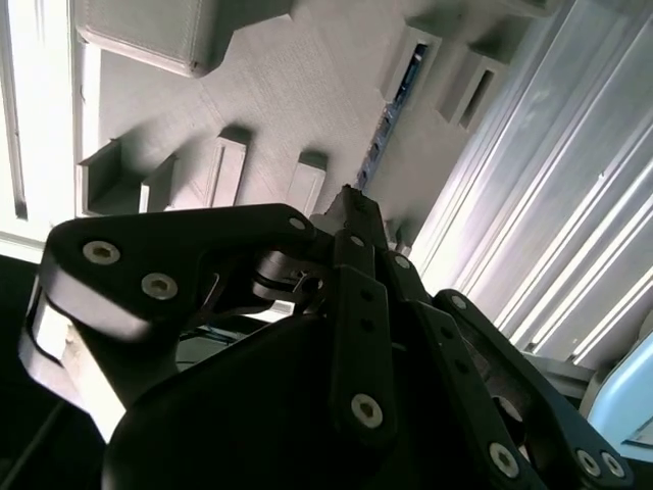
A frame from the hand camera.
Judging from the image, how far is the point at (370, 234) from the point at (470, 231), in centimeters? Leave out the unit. 15.5
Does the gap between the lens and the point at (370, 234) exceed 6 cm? Yes
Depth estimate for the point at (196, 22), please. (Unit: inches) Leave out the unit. 3.2
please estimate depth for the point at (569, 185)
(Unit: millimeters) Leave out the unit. 250
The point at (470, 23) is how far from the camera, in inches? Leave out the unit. 7.9
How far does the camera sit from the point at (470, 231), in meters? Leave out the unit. 0.270
